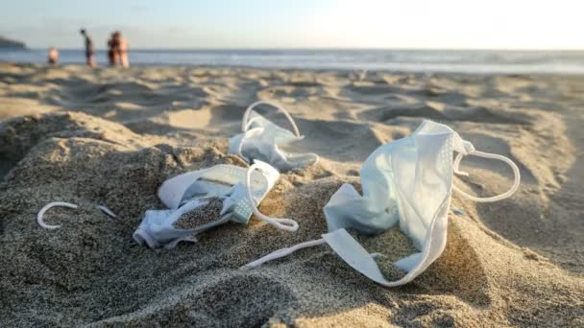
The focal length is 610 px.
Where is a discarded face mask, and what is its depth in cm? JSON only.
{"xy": [401, 201], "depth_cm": 54.1}
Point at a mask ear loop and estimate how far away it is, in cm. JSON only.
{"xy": [282, 253], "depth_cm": 52.0}
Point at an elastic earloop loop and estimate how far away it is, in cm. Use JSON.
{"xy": [274, 105], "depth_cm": 68.9}
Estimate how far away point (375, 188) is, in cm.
55.5
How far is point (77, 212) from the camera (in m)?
0.59
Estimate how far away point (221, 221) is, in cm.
55.5
